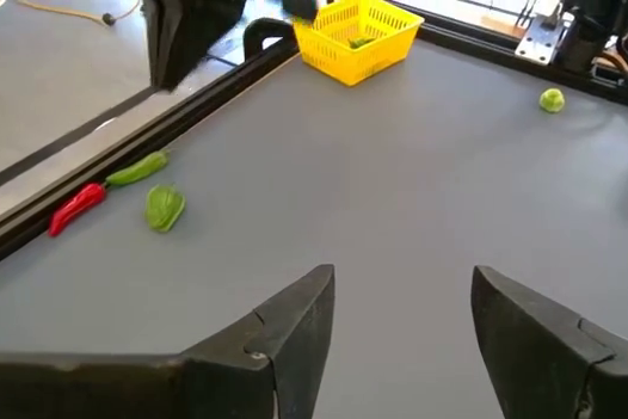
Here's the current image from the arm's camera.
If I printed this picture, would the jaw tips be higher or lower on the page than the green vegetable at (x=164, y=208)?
lower

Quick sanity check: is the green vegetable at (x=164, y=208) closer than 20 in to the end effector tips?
yes

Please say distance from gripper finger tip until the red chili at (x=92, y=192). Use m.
about 0.33 m

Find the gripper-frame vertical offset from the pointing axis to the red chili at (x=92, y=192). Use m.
down by 0.04 m

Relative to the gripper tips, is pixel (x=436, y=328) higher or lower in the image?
lower

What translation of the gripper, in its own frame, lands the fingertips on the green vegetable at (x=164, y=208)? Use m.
left by 0.18 m, down by 0.05 m and forward by 0.21 m

